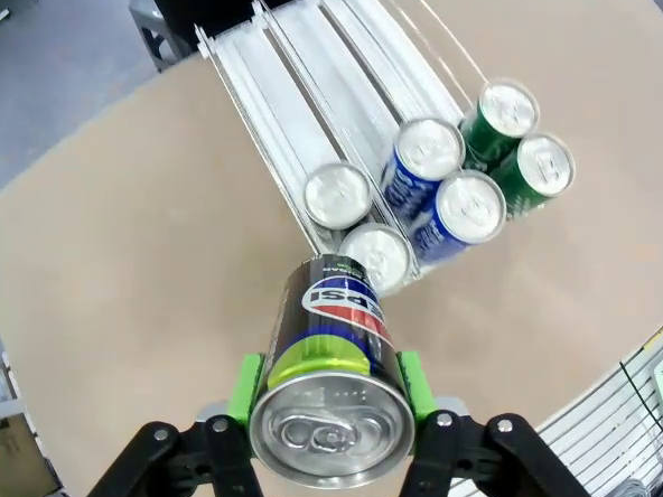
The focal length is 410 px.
Tell me which of point (431, 172) and point (285, 94) is more distant from the lens.

point (285, 94)

How far is point (360, 127) from point (431, 172) (m)?

0.176

What's the straight distance from point (43, 478) over to point (450, 94) (m)?

1.843

How much more remote from the camera is point (360, 127) than point (188, 450) (m)?

0.332

checking depth order, point (43, 478) or point (450, 94) nearer the camera?

point (450, 94)

Point (106, 441) — depth (m)?

0.393

What is the true 3D distance from point (188, 450) to point (285, 94) (m)?

0.414

